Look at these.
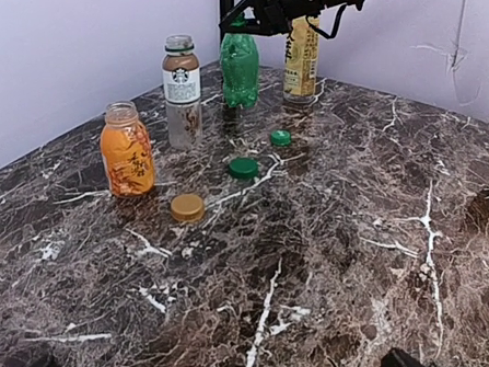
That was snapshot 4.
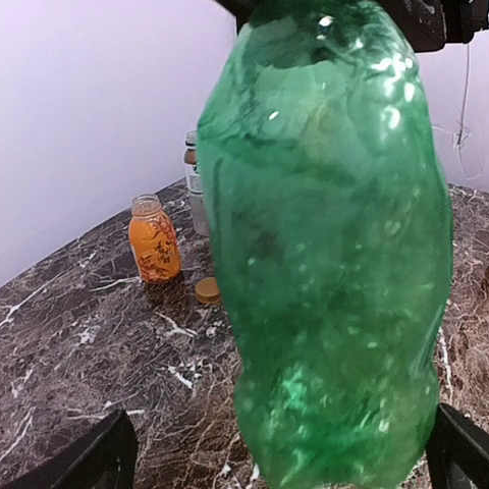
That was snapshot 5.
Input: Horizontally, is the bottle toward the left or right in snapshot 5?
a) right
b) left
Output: b) left
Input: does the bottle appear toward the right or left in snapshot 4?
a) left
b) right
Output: a) left
